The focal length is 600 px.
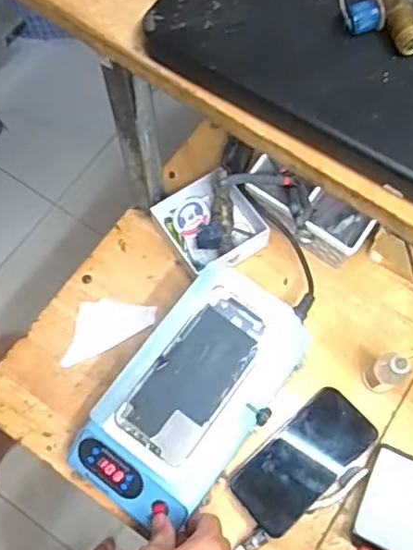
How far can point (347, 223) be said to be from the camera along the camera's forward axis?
0.69 meters

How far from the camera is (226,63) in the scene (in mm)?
321

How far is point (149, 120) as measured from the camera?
0.59 metres

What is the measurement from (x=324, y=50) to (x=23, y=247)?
132.8 cm

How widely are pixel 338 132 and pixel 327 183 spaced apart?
3.0 centimetres

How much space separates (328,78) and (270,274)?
0.42 metres

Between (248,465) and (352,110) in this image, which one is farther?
(248,465)

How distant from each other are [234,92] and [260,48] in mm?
28

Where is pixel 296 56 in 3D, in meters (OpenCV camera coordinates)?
(0.049, -0.118, 0.320)

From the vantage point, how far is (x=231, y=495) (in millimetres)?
641

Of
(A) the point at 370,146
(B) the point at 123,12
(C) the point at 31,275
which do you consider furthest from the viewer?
(C) the point at 31,275

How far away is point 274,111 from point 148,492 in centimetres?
41.0

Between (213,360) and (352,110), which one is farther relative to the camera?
(213,360)

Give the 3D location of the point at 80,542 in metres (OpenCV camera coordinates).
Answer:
(-0.259, 0.550, 1.257)

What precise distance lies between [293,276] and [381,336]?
0.12 meters

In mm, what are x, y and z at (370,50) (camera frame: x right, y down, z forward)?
(89, -122, 318)

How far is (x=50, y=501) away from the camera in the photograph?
127.9 centimetres

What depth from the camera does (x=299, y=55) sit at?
1.051ft

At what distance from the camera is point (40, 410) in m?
0.68

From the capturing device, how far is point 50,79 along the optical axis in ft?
5.38

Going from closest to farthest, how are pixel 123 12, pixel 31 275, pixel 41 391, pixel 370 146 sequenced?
pixel 370 146 < pixel 123 12 < pixel 41 391 < pixel 31 275

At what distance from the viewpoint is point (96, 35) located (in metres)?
0.36

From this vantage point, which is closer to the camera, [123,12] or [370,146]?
[370,146]
